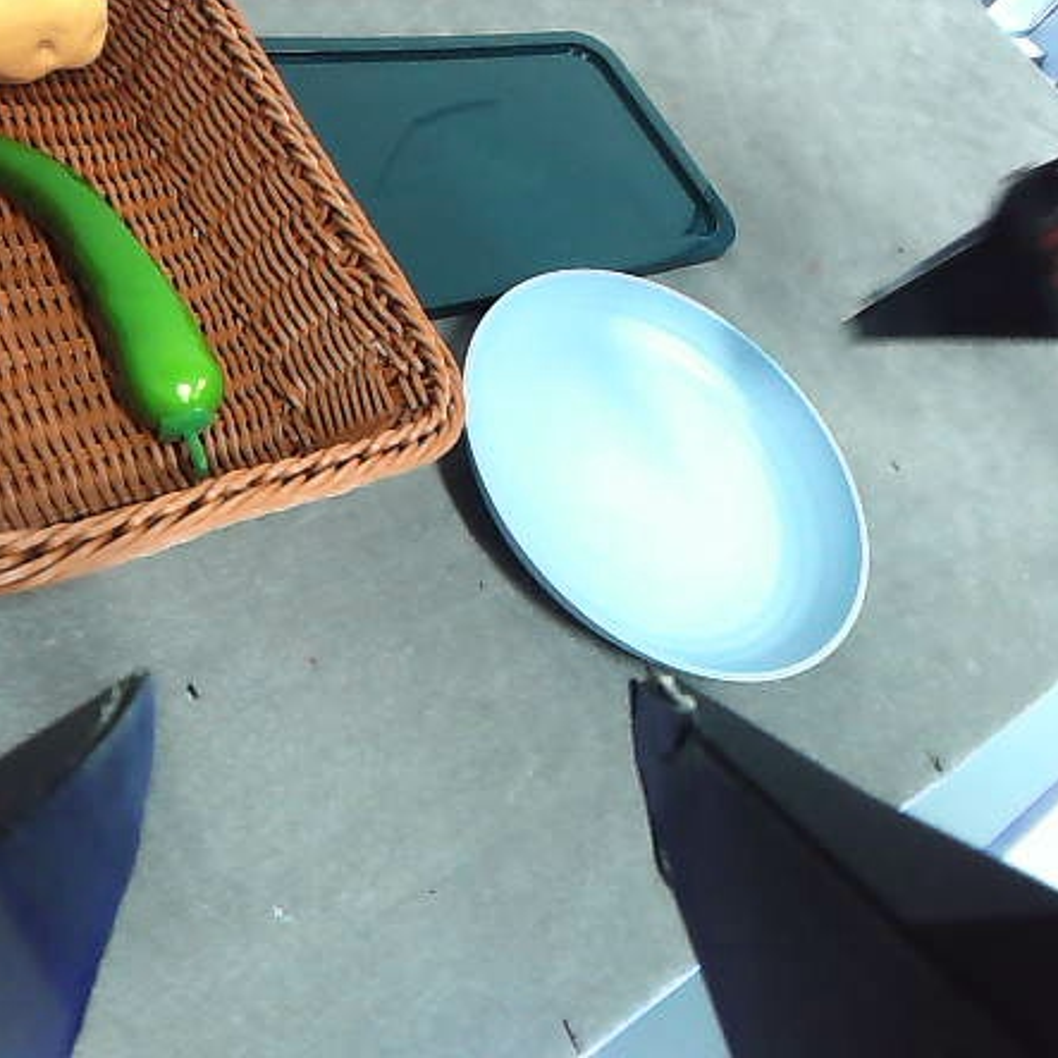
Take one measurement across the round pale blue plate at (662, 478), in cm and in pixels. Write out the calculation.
Real size ≈ 19.8 cm
Edges: (492, 307), (833, 648)
Apparent size = √((833 - 492)² + (648 - 307)²) = 482 px
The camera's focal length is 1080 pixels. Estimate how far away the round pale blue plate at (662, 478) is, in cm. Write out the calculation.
Distance = focal length · real size / apparent size = 1080 · 19.8 / 482 = 44.4 cm
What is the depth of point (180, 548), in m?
0.365
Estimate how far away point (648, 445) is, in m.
0.486
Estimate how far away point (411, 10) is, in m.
0.584
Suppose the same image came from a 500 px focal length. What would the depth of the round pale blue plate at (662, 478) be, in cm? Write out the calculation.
Distance = focal length · real size / apparent size = 500 · 19.8 / 482 = 20.5 cm
